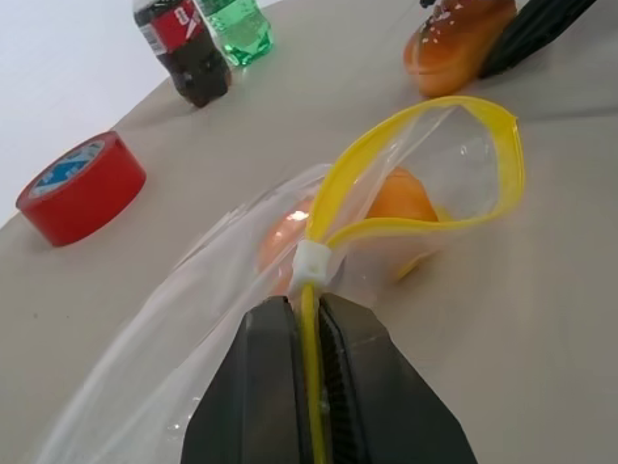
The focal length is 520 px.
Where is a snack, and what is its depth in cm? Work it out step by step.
Position in the image: (444, 54)
Edges: (428, 19), (486, 56)
Apparent span = √((486 - 428)² + (56 - 19)²) = 69 px
Actual span ≈ 3.8 cm
Depth = focal length × actual span / apparent span = 520 × 3.8 / 69 = 28.6 cm
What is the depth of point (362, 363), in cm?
7.1
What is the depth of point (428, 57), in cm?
28.5
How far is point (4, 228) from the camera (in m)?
0.572
